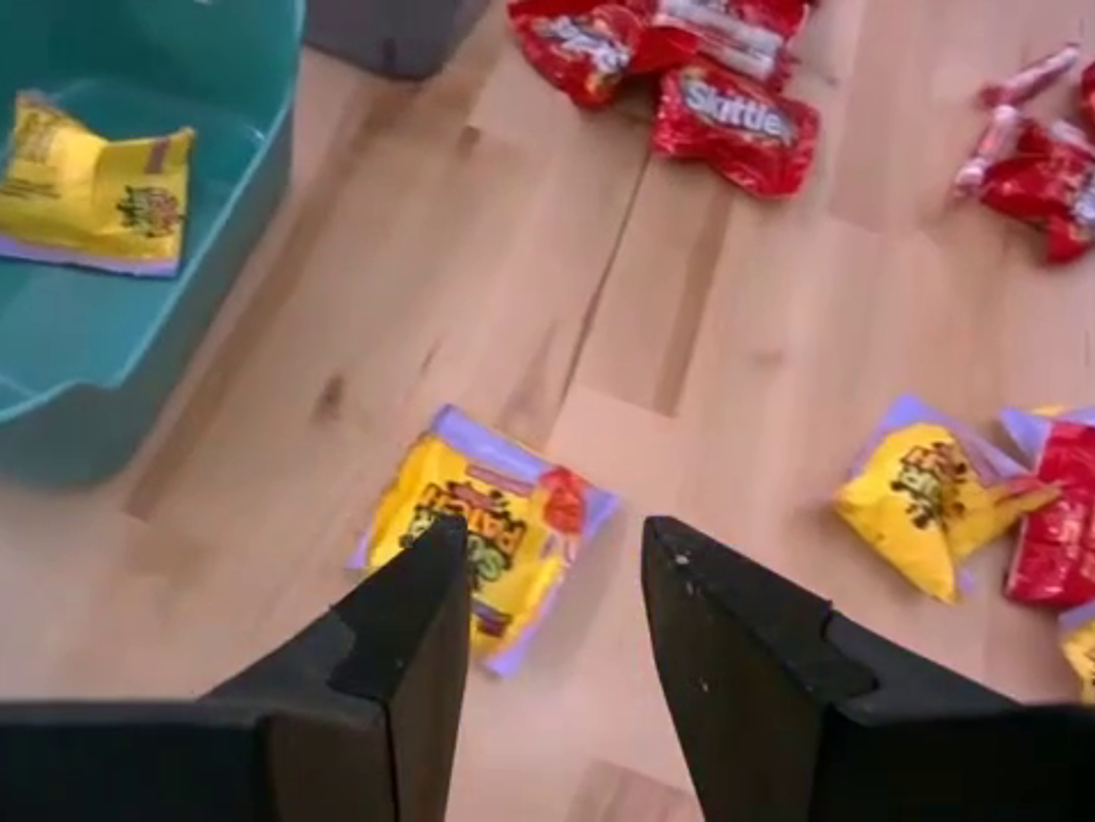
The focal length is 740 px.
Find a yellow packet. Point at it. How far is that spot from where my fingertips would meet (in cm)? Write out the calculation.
Where the fingertips would meet: pixel (561, 547), depth ≈ 11.0 cm
Yellow packet: pixel (87, 188), depth ≈ 27.5 cm
Forward = object depth - fingertip depth = 27.5 - 11.0 = 16.5 cm
Right of the fingertips ≈ -16.2 cm
Down from the fingertips ≈ -10.5 cm
Total distance = √(forward² + right² + down²) = √(16.5² + (-16.2)² + (-10.5)²) = 25.4 cm
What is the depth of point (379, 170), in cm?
32.9
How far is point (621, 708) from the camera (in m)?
0.245
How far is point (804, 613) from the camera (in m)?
0.074
